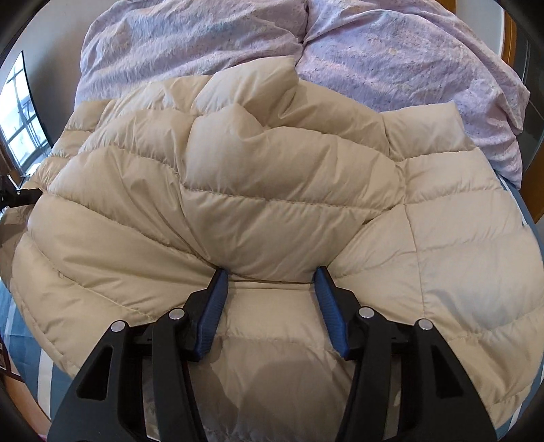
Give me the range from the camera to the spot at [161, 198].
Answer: Around 0.097 m
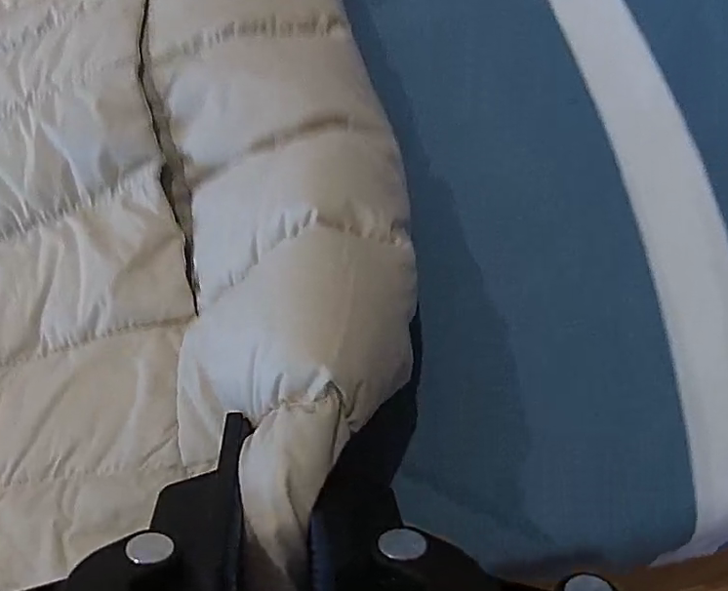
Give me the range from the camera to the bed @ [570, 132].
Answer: Around 0.186 m
